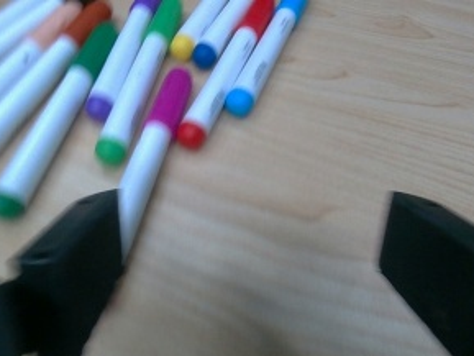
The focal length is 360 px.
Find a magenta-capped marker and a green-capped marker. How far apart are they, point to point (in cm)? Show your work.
Magenta-capped marker: at (166, 112), depth ≈ 17.9 cm
Green-capped marker: at (17, 184), depth ≈ 15.6 cm
Offset in the image plane ≈ 7.3 cm
Depth offset = 17.9 - 15.6 = 2.3 cm
Total distance = √(offset in the image plane² + depth offset²) = √(7.3² + 2.3²) = 7.7 cm
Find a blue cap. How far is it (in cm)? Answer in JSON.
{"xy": [238, 99], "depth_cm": 19.0}
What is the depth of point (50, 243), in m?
0.068
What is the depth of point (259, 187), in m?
0.173
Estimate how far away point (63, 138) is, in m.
0.185
